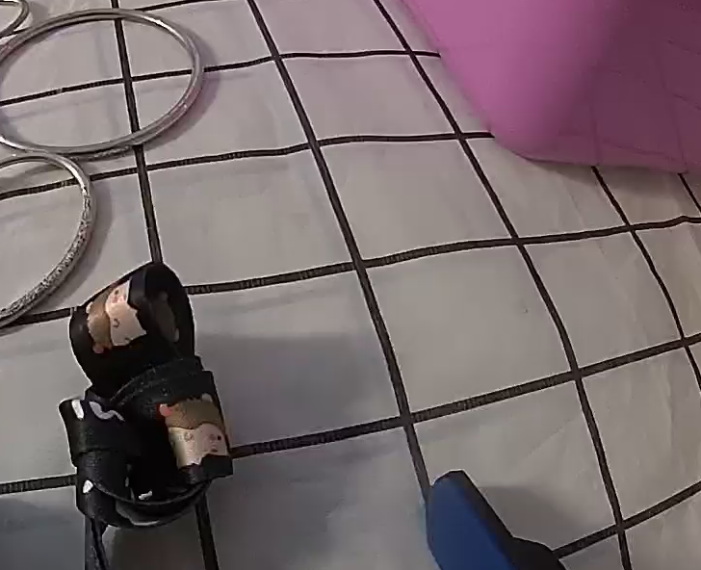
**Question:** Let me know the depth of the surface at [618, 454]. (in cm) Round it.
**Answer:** 13 cm

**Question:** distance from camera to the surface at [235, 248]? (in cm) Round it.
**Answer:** 14 cm

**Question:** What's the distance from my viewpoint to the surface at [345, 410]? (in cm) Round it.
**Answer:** 12 cm

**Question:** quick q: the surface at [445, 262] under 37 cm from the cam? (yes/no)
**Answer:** yes

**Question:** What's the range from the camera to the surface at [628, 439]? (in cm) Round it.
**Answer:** 14 cm

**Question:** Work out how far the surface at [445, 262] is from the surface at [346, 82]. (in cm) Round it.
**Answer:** 7 cm

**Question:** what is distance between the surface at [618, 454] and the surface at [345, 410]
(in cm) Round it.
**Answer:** 7 cm

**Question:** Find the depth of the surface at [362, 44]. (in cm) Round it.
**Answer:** 19 cm

